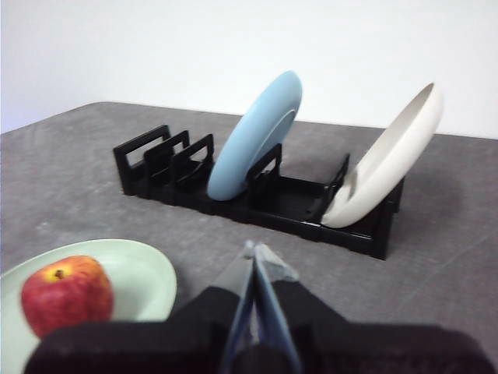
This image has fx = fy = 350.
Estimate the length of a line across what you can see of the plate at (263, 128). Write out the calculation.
Real span ≈ 18.0 cm
Edge pixels: (209, 196), (300, 81)
Span in pixels = √((300 − 209)² + (196 − 81)²) = 147 px
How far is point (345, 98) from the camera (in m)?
0.757
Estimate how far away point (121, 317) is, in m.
0.347
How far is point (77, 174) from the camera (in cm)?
62.5
